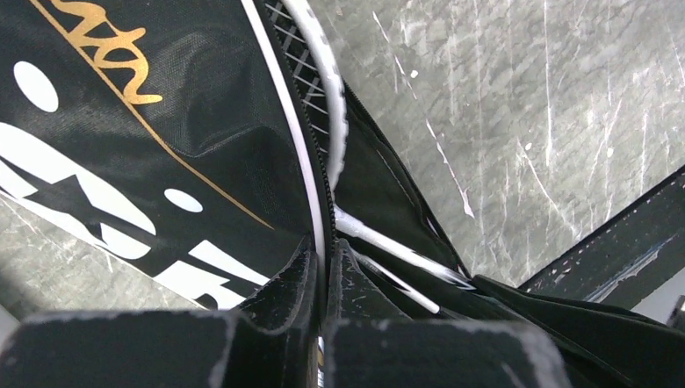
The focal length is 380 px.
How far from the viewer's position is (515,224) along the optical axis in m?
0.390

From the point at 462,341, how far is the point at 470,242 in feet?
1.212

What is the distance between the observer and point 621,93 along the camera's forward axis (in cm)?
39.2

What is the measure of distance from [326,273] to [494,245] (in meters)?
0.326

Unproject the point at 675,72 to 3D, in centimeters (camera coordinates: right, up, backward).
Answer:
(36.1, 13.2, -40.5)

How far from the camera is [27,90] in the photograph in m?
0.219

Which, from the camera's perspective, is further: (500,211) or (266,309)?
(500,211)

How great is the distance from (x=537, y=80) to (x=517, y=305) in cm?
26.4

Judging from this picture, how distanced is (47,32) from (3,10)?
0.76 inches

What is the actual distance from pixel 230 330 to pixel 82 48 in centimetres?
24.0

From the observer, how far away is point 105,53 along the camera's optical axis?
0.211m

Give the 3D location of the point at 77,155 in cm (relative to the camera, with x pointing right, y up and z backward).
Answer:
(-16.9, 2.4, -24.2)

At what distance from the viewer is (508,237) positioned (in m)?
0.391

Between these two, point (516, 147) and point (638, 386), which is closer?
point (638, 386)

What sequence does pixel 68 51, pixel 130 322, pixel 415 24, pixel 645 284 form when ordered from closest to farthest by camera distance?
pixel 130 322, pixel 68 51, pixel 415 24, pixel 645 284

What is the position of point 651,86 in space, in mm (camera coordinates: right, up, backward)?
(331, 115, -400)

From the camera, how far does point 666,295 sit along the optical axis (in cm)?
46.3

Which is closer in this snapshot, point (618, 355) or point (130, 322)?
point (130, 322)

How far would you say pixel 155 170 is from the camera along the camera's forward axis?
0.794ft

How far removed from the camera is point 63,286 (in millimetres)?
294

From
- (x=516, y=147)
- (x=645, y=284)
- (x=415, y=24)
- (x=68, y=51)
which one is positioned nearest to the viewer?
(x=68, y=51)

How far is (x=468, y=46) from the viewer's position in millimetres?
340
